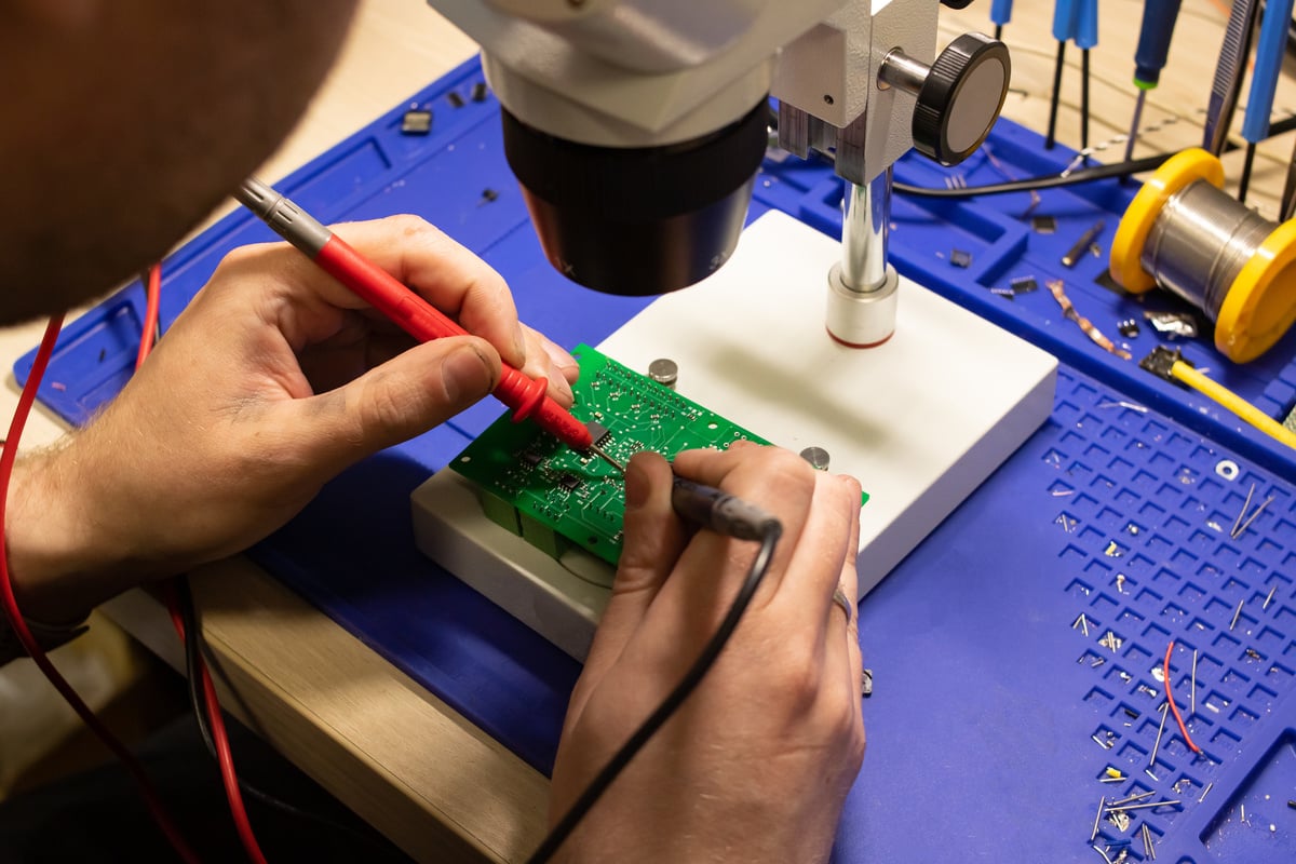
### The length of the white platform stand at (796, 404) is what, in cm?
25.0

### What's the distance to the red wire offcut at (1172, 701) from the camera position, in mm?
632

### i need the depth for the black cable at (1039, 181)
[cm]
79.0

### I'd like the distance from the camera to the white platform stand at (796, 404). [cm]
69.7

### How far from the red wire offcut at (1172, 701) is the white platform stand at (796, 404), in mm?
175

